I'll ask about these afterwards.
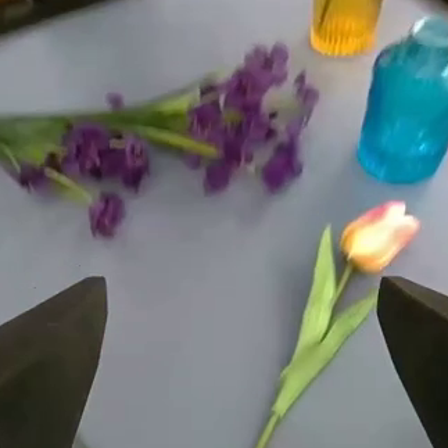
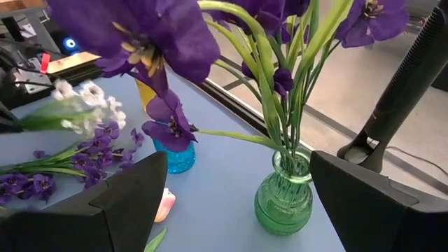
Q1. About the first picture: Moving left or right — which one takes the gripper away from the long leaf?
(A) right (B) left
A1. B

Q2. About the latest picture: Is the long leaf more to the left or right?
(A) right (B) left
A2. B

